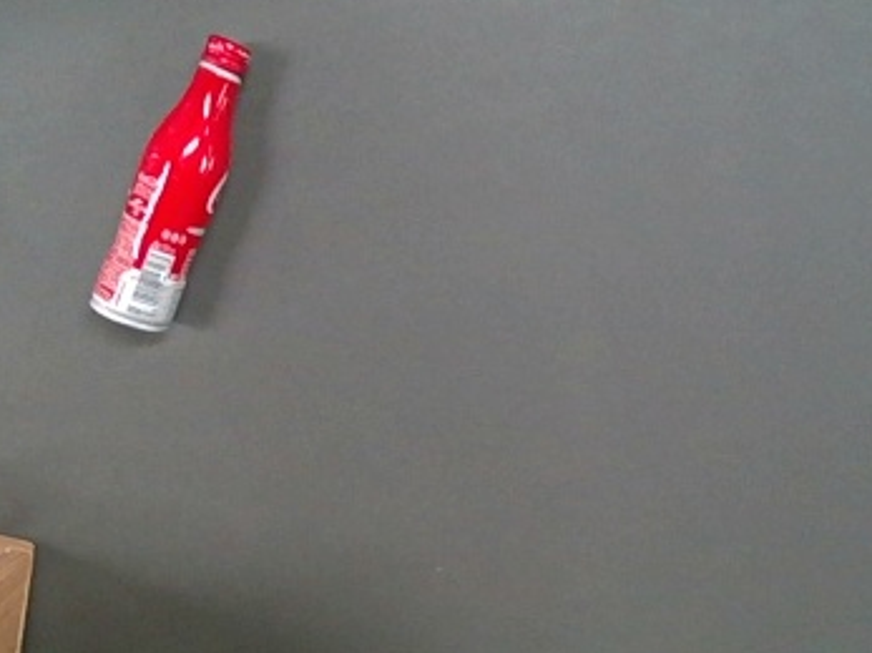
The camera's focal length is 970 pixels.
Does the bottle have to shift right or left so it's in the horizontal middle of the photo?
Right

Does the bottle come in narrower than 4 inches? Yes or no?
Yes

